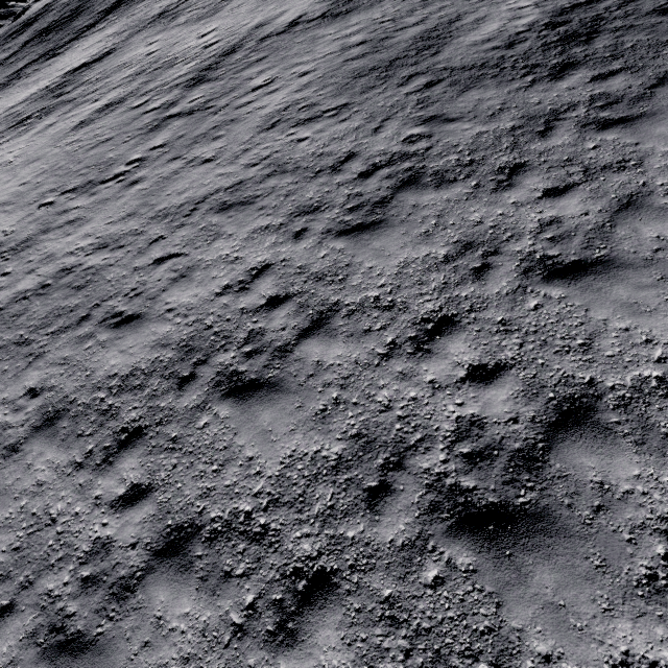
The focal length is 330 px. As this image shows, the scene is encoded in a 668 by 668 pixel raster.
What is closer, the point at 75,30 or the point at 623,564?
the point at 623,564

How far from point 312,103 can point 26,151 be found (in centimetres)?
1930

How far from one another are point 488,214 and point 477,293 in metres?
1.95

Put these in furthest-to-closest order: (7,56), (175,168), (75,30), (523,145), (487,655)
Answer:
1. (7,56)
2. (75,30)
3. (175,168)
4. (523,145)
5. (487,655)

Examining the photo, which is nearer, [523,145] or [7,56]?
[523,145]

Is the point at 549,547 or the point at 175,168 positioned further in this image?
the point at 175,168

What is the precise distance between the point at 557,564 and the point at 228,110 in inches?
647

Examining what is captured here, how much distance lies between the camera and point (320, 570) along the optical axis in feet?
13.9

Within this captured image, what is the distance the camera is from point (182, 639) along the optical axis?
167 inches

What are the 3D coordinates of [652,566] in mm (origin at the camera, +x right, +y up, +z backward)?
(3321, -2419, -3479)

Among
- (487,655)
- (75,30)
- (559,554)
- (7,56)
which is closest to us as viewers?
(487,655)

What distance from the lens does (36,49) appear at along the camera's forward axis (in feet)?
147

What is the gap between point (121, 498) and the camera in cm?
548

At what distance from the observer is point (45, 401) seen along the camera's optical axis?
23.4 feet

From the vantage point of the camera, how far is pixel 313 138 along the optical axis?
10.0m

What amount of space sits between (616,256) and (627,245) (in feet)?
0.93

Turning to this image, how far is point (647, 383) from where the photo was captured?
433 centimetres

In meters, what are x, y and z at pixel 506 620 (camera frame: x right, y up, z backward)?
(1.84, -3.06, -3.56)

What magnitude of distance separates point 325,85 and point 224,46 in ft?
37.6

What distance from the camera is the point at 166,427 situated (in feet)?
19.6

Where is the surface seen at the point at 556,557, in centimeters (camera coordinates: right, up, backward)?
(247, -249, -371)

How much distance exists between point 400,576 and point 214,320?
553 centimetres

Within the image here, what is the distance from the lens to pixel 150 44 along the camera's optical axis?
84.5ft
